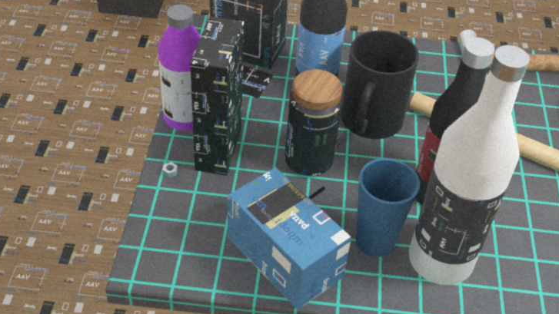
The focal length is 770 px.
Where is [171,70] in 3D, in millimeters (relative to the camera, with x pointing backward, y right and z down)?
(-931, -130, -105)

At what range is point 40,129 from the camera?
1.978m

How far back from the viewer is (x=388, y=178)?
2.809ft

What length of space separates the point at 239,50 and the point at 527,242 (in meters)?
0.409

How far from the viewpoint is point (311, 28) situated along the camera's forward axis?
971 mm

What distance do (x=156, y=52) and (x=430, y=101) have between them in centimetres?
132.3

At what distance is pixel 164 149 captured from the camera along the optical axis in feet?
3.217

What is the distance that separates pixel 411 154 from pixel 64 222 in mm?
1042

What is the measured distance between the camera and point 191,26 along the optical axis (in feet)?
3.000

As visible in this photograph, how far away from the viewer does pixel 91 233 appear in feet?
5.786

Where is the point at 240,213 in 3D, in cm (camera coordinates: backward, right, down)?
(-83.0, -4.2, 6.1)

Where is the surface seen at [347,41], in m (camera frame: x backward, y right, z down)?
(-1.149, 0.101, -0.173)

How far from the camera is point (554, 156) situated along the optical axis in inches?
38.36

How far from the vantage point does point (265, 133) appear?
1.009 metres

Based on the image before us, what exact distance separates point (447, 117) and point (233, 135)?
26.7 cm

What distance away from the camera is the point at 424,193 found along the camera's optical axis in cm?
92.5
